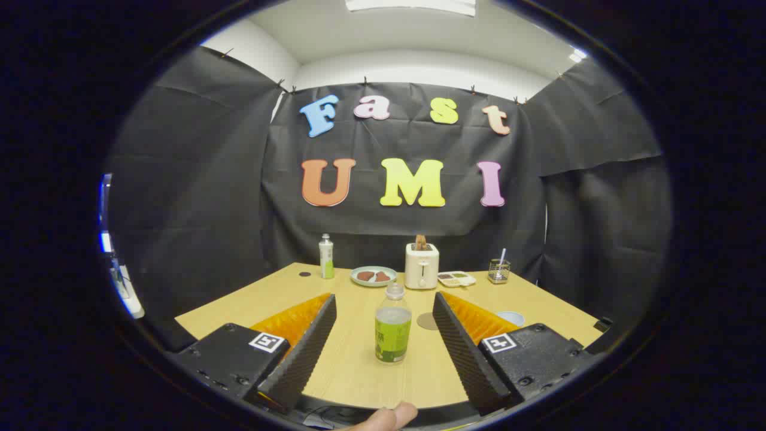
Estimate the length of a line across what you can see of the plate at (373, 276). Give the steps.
Physical span ≈ 20.2 cm
Opposite edges: (350, 276), (397, 276)
Span in pixels = 397 - 350 = 47 px
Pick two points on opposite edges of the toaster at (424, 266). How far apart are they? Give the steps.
Physical span ≈ 12.1 cm
Opposite edges: (405, 266), (437, 266)
Span in pixels = 437 - 405 = 32 px
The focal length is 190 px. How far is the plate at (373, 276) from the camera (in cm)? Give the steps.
Depth = focal length × physical span / span in pixels = 190 × 20.2 / 47 = 81.7 cm
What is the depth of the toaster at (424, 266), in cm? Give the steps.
Depth = focal length × physical span / span in pixels = 190 × 12.1 / 32 = 71.8 cm
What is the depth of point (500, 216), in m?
0.99
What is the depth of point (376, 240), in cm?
99.3
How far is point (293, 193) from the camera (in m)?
0.99
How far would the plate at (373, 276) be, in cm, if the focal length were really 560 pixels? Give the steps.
Depth = focal length × physical span / span in pixels = 560 × 20.2 / 47 = 240.7 cm
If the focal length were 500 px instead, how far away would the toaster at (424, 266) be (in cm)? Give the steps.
Depth = focal length × physical span / span in pixels = 500 × 12.1 / 32 = 189.1 cm
